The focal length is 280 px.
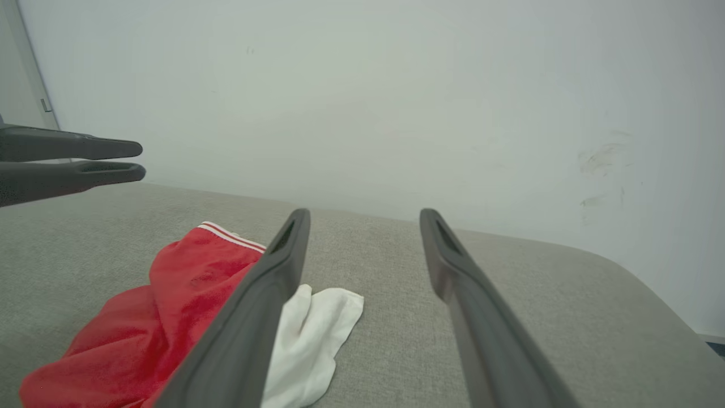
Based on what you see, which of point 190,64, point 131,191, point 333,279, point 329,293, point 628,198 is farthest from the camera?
point 190,64

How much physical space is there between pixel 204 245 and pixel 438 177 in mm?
480

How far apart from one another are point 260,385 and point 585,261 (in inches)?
19.77

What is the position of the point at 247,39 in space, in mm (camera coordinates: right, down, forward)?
(-238, -342, 575)

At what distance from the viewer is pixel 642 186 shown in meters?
0.537

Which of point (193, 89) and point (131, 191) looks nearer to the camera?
point (131, 191)

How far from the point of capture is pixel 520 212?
60.8 centimetres

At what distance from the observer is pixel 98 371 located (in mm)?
153

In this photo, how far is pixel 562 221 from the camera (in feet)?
1.959

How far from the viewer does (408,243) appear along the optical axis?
39.2 cm

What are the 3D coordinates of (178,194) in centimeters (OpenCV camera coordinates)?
(-32.7, -1.2, 48.9)

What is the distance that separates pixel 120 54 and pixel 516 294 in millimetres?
954

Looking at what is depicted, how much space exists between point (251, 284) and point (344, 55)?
0.571 metres

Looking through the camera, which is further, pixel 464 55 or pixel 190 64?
pixel 190 64

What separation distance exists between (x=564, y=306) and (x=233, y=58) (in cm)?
73.0

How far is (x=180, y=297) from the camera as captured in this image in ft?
0.644

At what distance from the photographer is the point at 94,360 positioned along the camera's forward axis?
0.155 meters

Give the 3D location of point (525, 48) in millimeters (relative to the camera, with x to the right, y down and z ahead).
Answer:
(299, -276, 487)

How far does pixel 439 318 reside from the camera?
0.270 metres

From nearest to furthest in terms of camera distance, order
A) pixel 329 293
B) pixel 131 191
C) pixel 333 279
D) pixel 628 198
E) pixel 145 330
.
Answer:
pixel 145 330 → pixel 329 293 → pixel 333 279 → pixel 131 191 → pixel 628 198

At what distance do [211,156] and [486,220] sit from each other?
2.289 ft

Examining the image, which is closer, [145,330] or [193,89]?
[145,330]

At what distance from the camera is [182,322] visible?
18.5cm
